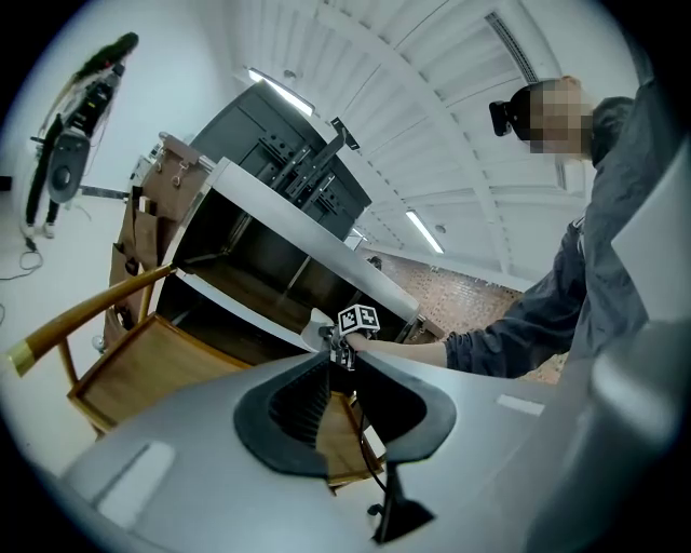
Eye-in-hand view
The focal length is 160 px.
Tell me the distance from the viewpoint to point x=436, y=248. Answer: approximately 3.34 m
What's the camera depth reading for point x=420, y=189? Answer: approximately 2.62 m
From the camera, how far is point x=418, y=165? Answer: approximately 2.14 m
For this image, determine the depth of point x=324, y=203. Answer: approximately 1.03 m
